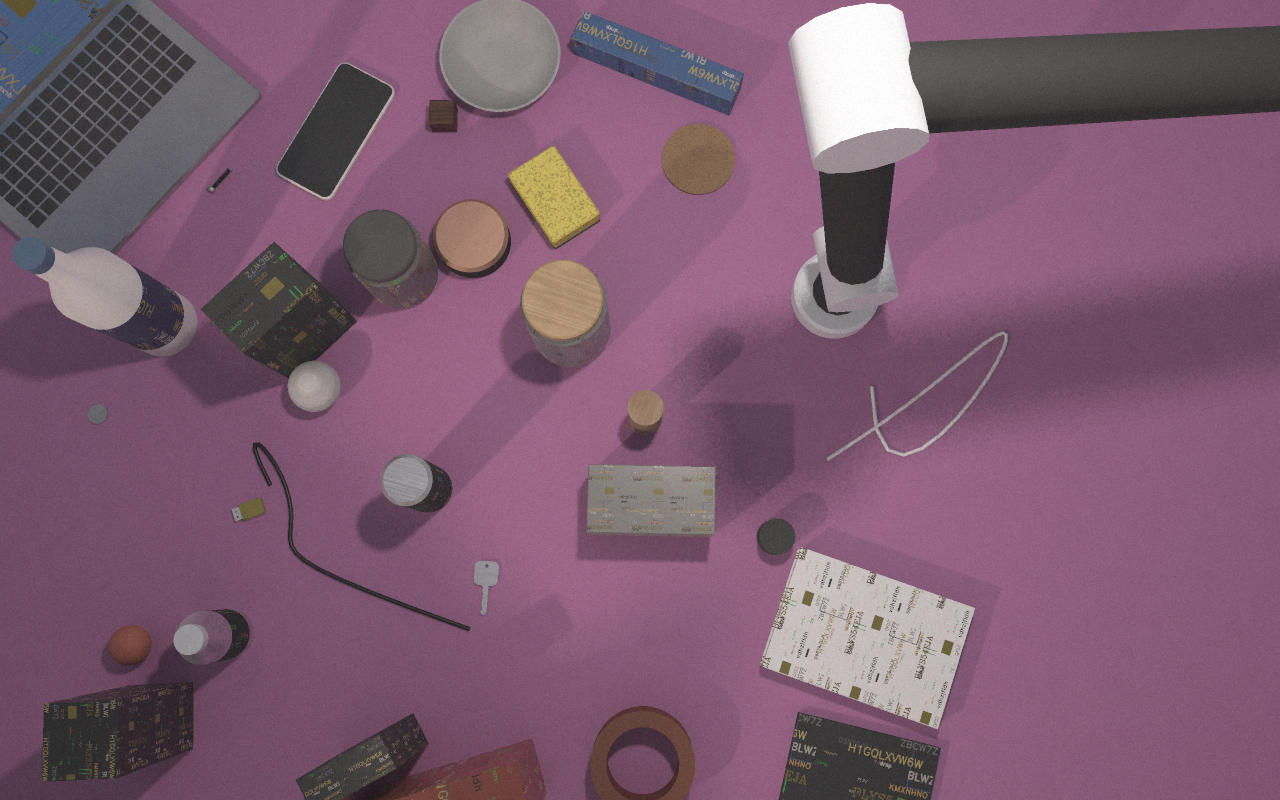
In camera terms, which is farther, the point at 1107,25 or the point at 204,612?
the point at 1107,25

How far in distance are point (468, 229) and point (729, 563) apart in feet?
1.55

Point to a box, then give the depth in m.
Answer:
[657,63], 1.353 m

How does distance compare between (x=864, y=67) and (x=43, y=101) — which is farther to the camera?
(x=43, y=101)

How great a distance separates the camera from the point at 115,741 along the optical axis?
1104mm

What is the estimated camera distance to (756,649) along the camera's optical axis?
51.17 inches

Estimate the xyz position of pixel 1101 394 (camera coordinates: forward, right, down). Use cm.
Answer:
(134.0, 52.0, -0.6)

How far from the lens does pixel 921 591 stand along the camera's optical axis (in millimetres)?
1281

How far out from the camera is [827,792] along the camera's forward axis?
1.27 meters

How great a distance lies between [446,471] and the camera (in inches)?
52.31

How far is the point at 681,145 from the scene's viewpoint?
1.38m

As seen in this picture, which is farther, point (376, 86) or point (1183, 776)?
point (376, 86)

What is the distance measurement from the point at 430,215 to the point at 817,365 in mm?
476

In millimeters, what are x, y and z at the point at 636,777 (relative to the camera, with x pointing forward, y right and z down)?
(1280, -4, 407)

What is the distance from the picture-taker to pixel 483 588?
1.31 metres

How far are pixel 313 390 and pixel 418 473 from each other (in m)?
0.18

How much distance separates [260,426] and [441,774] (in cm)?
43.7

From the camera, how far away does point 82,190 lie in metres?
1.36
